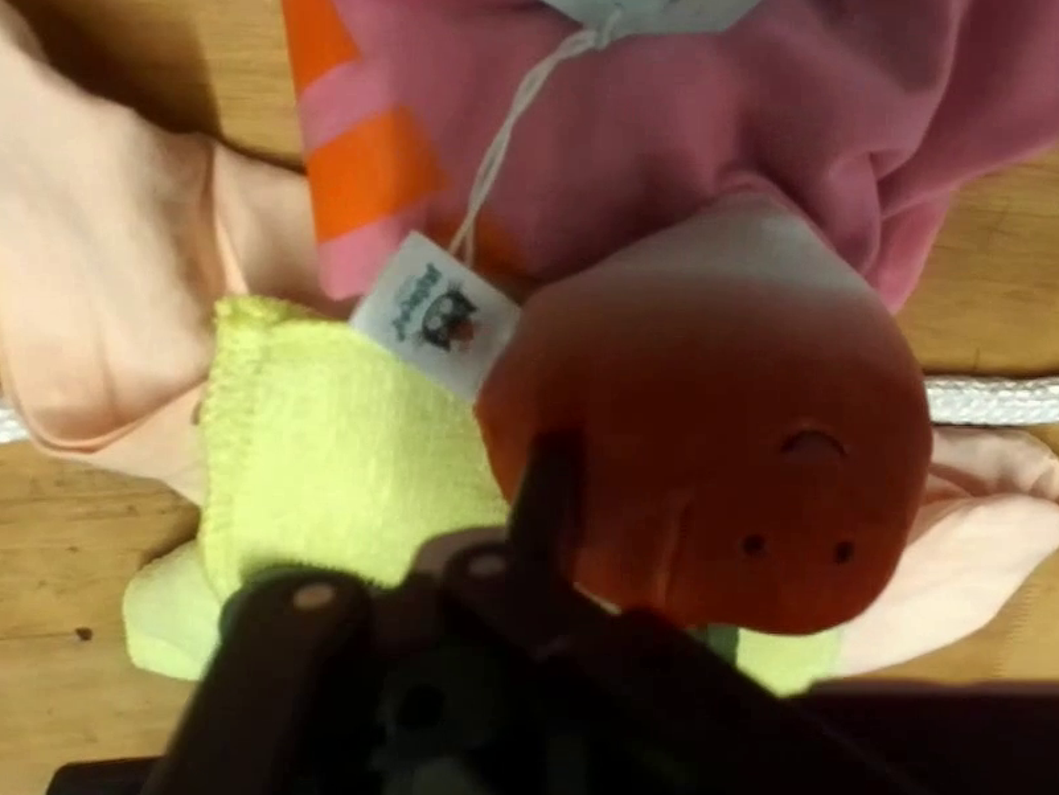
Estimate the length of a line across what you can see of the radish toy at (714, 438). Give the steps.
Physical size ≈ 6.7 cm
Edge pixels: (624, 252), (809, 632)
Size in the image = √((809 − 624)² + (632 − 252)²) = 423 px
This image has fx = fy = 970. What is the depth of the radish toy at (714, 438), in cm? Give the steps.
Depth = focal length × physical size ÷ size in the image = 970 × 6.7 ÷ 423 = 15.4 cm
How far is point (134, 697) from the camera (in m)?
0.329
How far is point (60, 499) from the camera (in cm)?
27.6
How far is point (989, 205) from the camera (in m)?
0.250
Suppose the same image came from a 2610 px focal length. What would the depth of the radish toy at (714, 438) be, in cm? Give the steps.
Depth = focal length × physical size ÷ size in the image = 2610 × 6.7 ÷ 423 = 41.3 cm
